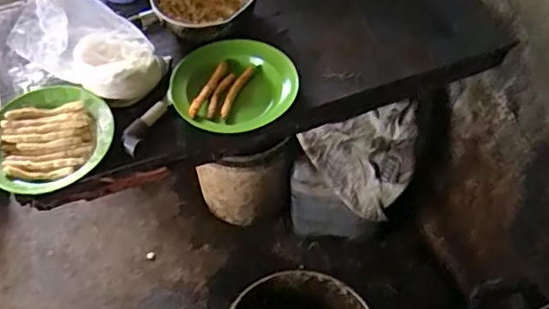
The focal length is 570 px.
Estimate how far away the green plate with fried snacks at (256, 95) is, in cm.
97.5
